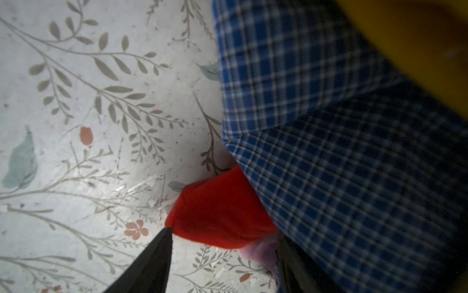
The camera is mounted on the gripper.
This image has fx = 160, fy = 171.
> Can you tell me how I should move the hand, sideways, vertically and forward or back, to get to the cloth at (x=217, y=210)? (Unit: cm)
left 0.3 cm, then up 1.5 cm, then forward 0.4 cm
